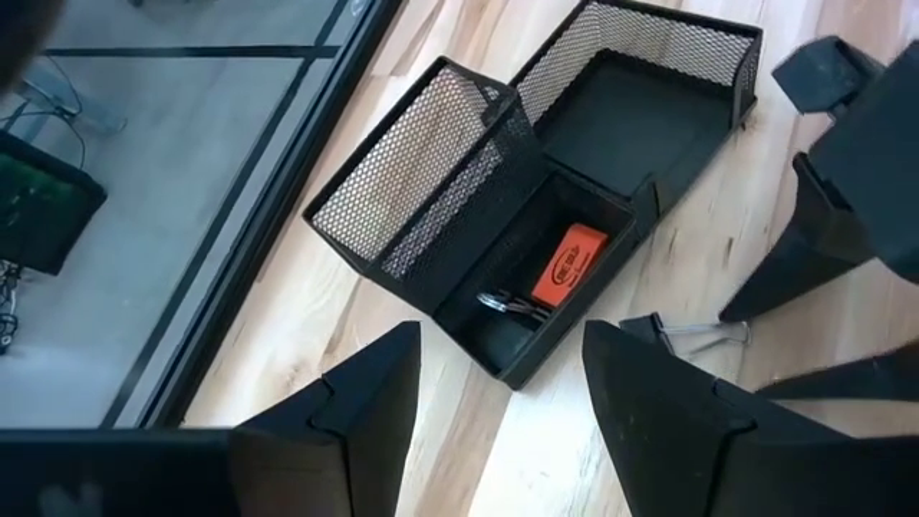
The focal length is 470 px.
[INFO] tool tip to the black clip at (x=503, y=303) along axis: 141 mm
[INFO] lateral correction for the red eraser at (x=570, y=262): right
[INFO] the red eraser at (x=570, y=262) distance along gripper axis: 144 mm
